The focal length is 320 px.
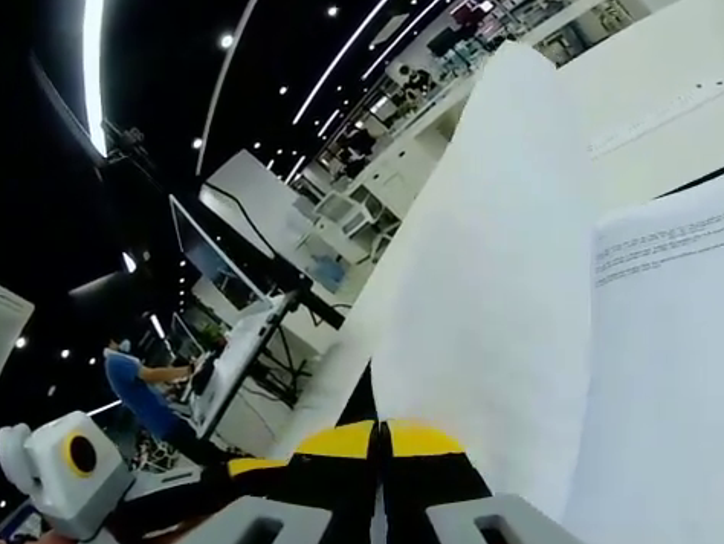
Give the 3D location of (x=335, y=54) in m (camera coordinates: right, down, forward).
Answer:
(-0.463, -3.570, 4.416)

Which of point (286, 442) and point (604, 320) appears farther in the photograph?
point (286, 442)

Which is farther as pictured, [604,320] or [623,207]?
[623,207]

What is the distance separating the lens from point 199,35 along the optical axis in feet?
7.05

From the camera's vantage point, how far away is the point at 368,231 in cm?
342.8

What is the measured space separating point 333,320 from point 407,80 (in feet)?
17.71

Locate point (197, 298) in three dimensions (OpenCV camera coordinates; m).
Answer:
(-2.925, 0.453, 5.216)

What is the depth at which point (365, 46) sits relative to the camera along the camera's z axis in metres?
4.82

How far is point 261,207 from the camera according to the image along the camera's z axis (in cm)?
448.2

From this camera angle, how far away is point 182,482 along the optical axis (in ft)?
0.52

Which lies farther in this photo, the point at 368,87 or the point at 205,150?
the point at 368,87

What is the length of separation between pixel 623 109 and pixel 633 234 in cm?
27.1

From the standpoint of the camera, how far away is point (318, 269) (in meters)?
4.01

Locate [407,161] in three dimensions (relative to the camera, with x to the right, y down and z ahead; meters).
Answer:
(0.362, -0.905, 2.511)

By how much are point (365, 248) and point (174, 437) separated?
2.64 meters

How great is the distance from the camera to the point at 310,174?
5376 millimetres

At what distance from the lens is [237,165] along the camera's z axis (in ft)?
15.10

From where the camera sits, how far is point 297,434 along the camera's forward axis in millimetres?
430

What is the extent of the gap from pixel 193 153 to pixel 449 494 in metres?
4.63

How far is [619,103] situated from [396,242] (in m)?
0.53

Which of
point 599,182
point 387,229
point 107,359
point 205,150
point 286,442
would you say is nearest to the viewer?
point 599,182

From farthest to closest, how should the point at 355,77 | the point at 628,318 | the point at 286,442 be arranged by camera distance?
the point at 355,77 > the point at 286,442 > the point at 628,318

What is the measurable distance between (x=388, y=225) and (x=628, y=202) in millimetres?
3171
